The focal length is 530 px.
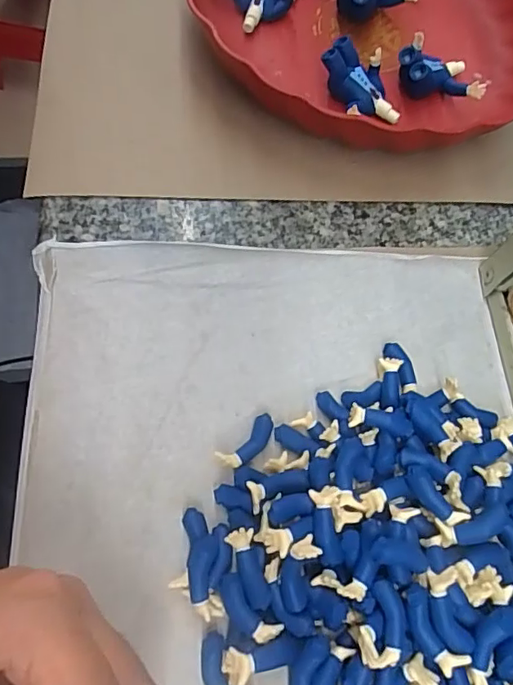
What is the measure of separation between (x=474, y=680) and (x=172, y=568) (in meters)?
0.120

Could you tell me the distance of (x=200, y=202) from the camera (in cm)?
28.4

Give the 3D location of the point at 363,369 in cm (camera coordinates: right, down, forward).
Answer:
(5.4, 1.2, 26.4)

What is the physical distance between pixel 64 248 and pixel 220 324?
8.6 cm

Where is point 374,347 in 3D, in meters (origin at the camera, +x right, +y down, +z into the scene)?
(0.060, 0.002, 0.267)

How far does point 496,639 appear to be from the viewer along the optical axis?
0.657ft

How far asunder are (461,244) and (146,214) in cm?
17.5

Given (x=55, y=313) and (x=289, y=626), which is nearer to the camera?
(x=289, y=626)

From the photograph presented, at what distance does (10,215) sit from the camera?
104.5cm

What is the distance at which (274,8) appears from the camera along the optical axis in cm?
32.0

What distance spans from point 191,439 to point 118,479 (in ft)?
0.112

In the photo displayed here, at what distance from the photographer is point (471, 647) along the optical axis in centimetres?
20.0

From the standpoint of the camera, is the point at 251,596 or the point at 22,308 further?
the point at 22,308

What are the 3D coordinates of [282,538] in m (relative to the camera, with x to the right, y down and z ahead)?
(0.011, 0.074, 0.213)

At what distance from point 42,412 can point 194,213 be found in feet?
0.399

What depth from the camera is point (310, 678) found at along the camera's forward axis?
0.209 metres

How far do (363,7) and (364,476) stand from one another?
294 millimetres

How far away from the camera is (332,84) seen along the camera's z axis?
30.1 centimetres

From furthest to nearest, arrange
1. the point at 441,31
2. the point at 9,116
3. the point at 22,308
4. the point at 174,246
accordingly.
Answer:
the point at 9,116 → the point at 22,308 → the point at 441,31 → the point at 174,246

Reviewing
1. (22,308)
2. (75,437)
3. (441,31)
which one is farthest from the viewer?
(22,308)

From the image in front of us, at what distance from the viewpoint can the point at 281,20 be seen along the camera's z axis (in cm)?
32.5

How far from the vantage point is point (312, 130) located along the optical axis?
28.1 centimetres

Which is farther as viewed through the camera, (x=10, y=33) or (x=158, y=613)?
(x=10, y=33)
